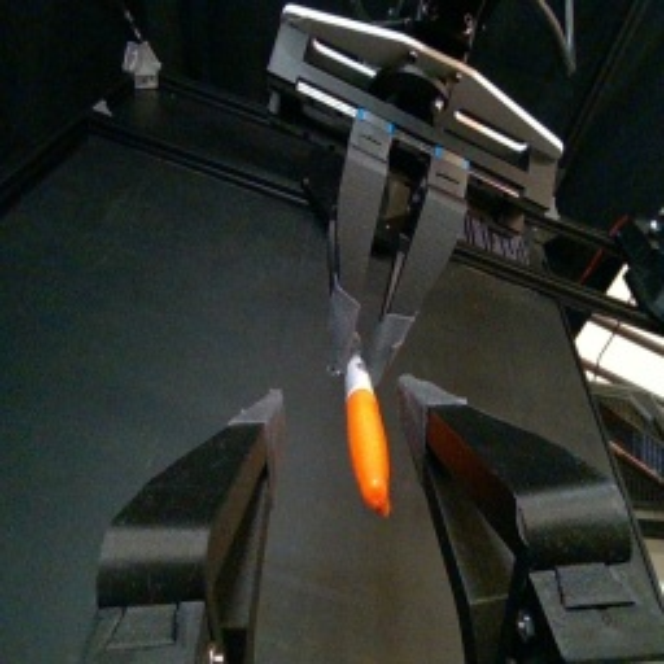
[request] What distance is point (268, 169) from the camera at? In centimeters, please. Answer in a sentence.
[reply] From where the picture was taken, point (268, 169) is about 63.0 cm away.
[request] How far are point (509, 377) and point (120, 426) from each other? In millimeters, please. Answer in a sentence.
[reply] The distance separating point (509, 377) and point (120, 426) is roughly 436 mm.
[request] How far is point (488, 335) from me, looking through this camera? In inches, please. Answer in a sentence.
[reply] Point (488, 335) is at a depth of 21.4 in.
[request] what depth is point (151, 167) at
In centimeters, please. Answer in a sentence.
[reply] In camera coordinates, point (151, 167) has a depth of 56.2 cm.
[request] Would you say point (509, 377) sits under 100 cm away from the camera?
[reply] Yes
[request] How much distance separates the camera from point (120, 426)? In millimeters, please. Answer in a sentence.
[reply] From the viewpoint of this photo, point (120, 426) is 347 mm away.
